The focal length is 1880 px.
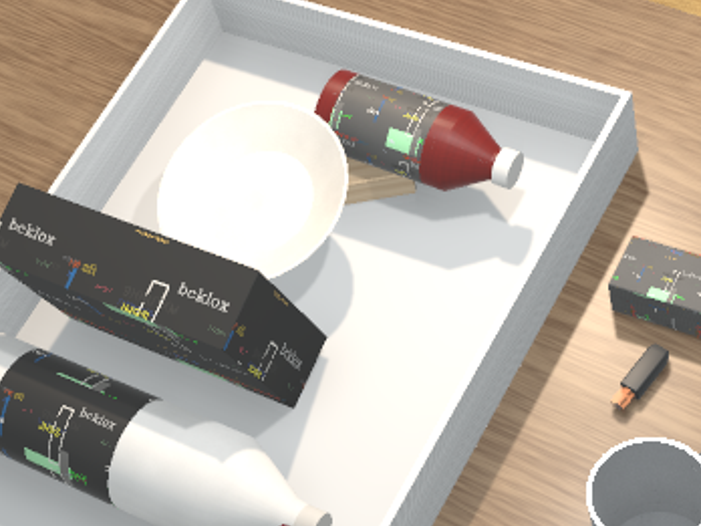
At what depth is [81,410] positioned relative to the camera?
1.381m

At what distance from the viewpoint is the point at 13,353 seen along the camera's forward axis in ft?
4.681

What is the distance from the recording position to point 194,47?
5.404 feet

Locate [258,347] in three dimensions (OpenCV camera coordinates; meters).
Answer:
(-0.066, 0.061, 1.362)

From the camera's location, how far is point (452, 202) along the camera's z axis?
1530 mm

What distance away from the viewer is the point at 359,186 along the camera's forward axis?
1528 millimetres

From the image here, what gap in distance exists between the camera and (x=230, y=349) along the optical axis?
1.323m

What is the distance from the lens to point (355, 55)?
1.606 meters

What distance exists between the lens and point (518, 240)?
4.914 ft

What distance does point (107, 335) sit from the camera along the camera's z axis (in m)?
1.522
